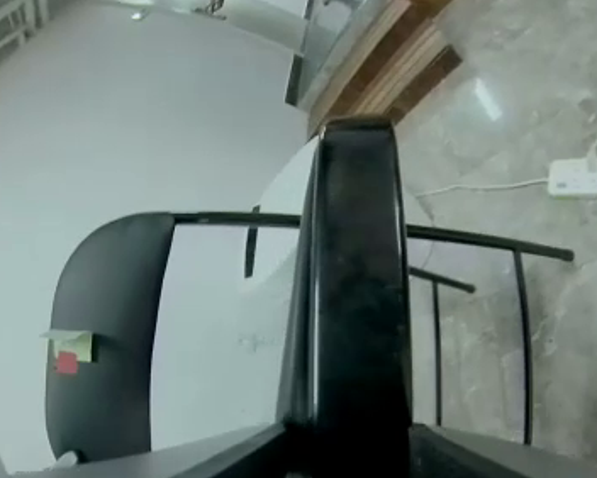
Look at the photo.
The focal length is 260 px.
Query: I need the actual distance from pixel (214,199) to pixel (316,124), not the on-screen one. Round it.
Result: approximately 34in
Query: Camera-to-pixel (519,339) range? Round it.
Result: approximately 18in
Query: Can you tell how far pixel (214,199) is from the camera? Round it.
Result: approximately 52in
